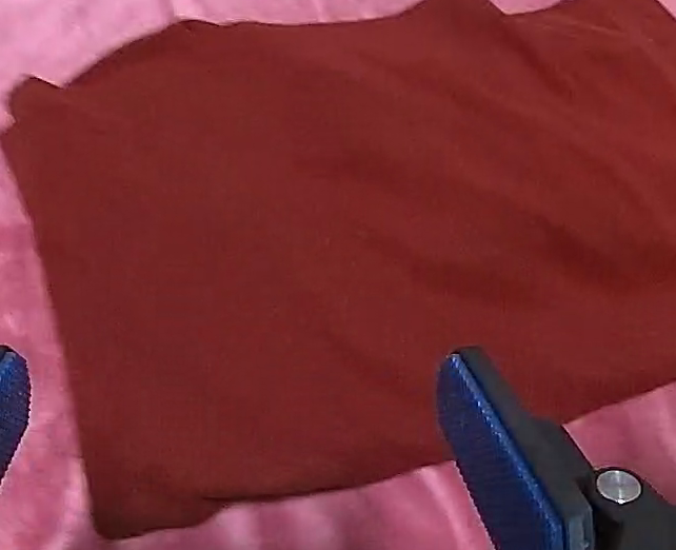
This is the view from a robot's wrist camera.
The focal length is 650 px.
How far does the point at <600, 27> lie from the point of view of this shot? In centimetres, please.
36.0
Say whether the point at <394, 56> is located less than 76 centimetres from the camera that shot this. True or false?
true
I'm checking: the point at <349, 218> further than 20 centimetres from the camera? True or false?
true
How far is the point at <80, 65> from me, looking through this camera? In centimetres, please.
32.0
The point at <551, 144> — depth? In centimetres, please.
30.2
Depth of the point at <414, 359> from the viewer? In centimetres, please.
24.6
